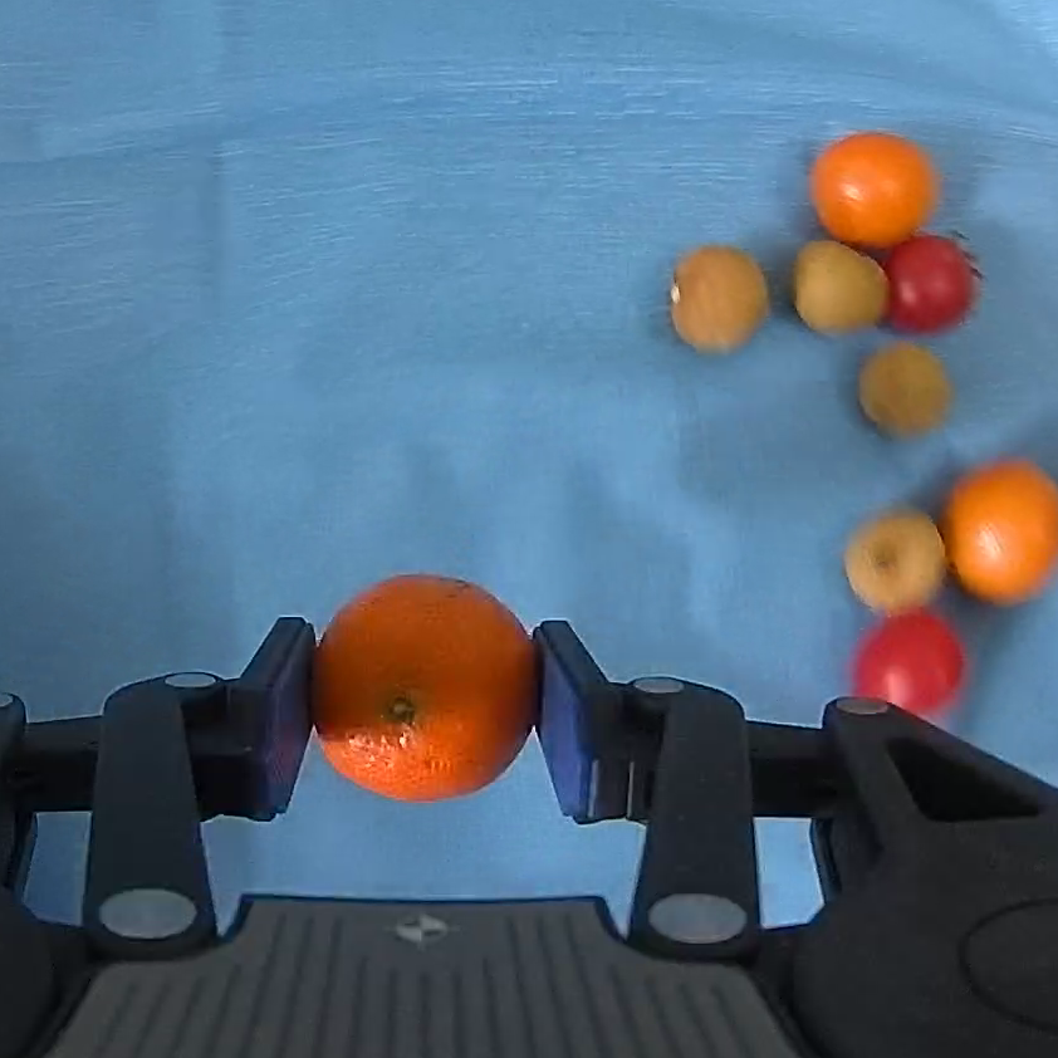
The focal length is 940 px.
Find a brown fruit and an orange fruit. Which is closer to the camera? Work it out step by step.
Brown fruit: pixel (834, 282), depth ≈ 23.9 cm
Orange fruit: pixel (424, 667), depth ≈ 12.2 cm
Compare the depths: 12.2 < 23.9
Answer: orange fruit
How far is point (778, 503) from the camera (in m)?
0.235
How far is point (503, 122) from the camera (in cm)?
25.9
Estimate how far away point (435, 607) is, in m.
0.128
